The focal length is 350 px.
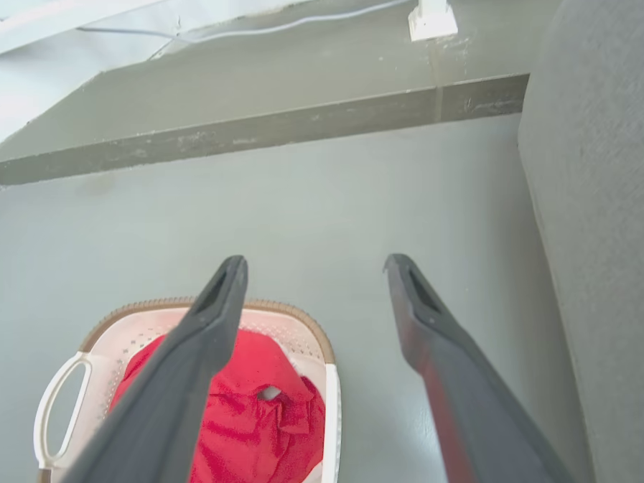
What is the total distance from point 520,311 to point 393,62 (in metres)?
0.417

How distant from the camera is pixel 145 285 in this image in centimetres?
56.2

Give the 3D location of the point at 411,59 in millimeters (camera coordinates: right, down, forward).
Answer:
(143, -291, 562)

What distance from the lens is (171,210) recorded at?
626 millimetres

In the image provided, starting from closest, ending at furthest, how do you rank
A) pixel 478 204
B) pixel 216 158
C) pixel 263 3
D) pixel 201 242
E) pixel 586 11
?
pixel 586 11 < pixel 478 204 < pixel 201 242 < pixel 216 158 < pixel 263 3

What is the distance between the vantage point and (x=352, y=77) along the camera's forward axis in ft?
1.878

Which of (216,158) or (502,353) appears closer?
(502,353)

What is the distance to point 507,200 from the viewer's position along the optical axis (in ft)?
1.597

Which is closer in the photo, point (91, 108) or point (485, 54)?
point (485, 54)

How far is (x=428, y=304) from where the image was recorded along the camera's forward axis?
0.091m

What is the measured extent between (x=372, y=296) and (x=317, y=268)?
88mm

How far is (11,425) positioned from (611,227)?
76.5 cm

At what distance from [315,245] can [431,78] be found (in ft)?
0.996

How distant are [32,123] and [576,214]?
3.360ft

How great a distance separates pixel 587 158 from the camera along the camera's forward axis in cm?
25.0

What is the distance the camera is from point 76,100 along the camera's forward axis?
0.762 metres

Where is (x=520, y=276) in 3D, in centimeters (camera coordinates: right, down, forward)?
(23.8, 4.2, 43.5)

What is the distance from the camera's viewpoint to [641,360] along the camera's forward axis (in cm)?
20.1

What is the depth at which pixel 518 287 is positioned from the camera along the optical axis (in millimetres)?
430

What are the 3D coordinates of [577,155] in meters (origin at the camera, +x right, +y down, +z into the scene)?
(0.187, -0.063, 0.263)

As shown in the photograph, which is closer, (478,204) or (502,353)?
(502,353)

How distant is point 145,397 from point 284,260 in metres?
0.458

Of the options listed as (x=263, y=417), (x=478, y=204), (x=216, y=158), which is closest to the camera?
(x=263, y=417)
